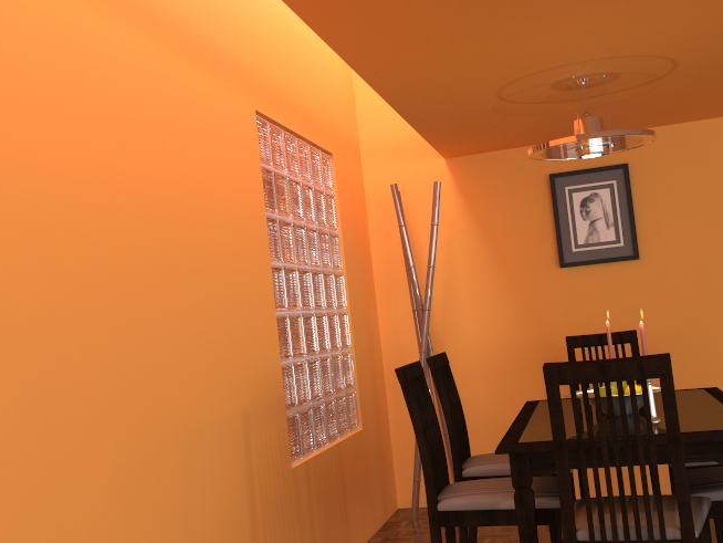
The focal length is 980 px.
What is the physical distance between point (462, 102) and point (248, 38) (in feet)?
2.73

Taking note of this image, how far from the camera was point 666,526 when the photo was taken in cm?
230

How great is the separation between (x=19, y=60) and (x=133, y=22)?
61 centimetres

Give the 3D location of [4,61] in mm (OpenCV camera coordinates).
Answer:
(-696, -411, 1872)

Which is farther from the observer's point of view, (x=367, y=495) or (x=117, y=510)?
(x=367, y=495)

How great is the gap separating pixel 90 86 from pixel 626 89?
2.27m

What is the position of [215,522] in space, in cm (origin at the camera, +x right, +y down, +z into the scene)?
(-40, 68, 263)

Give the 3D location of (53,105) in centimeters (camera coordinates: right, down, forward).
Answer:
(-65, -35, 204)

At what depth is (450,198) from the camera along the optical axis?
16.2ft

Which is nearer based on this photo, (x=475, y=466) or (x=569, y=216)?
(x=475, y=466)

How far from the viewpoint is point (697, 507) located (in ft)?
8.05

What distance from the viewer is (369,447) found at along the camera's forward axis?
4488mm

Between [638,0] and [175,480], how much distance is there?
5.72 ft

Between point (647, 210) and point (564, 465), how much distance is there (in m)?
2.64

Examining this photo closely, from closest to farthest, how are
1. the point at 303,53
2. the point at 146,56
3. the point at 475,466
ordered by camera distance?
the point at 146,56, the point at 475,466, the point at 303,53

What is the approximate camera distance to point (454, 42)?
2.86m

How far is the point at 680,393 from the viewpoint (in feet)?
11.8

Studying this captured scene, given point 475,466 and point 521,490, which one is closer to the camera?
point 521,490

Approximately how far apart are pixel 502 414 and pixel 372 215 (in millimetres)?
1181

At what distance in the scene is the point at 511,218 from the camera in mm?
4857

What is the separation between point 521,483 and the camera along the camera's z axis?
8.68 feet

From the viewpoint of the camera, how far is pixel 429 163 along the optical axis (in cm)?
496

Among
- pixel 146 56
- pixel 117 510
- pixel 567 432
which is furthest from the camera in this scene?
pixel 567 432
